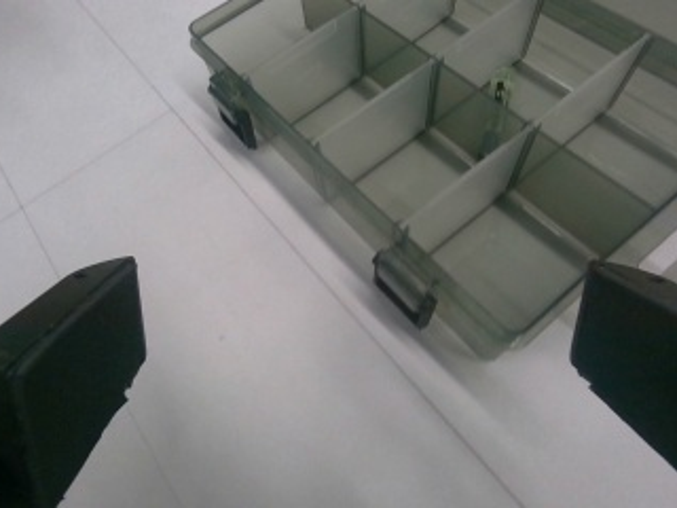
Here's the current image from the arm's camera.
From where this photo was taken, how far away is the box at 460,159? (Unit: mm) Somewhere near 211 mm.
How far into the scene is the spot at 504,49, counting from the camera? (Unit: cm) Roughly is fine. I'd estimate 22 cm.
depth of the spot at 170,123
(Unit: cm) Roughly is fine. 24 cm or so.
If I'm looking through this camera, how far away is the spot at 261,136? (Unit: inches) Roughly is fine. Its depth is about 9 in.
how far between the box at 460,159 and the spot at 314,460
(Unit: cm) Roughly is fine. Around 14 cm.
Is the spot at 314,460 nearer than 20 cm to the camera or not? Yes
